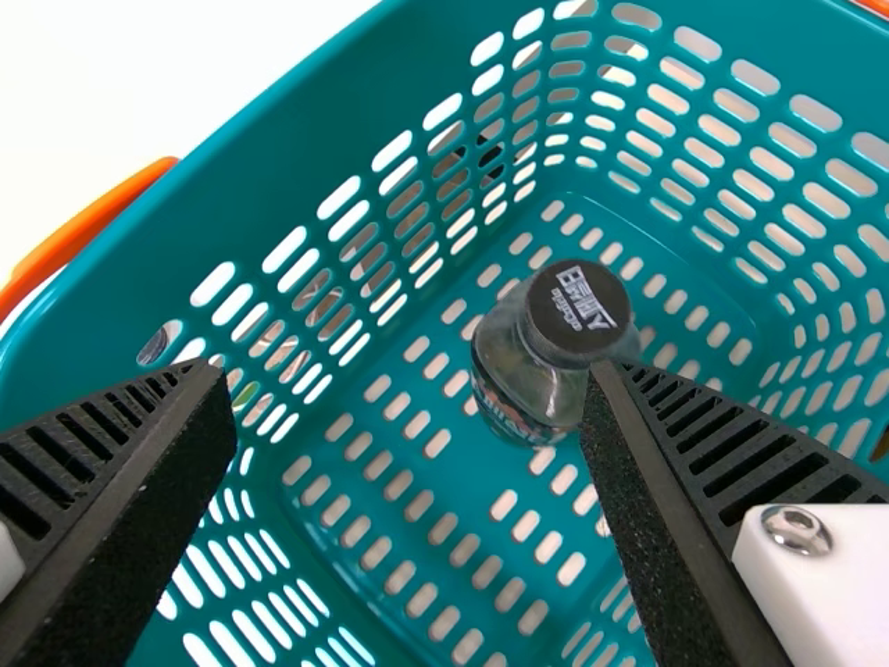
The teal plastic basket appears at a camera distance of 27cm.
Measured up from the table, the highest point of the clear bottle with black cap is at 16cm.
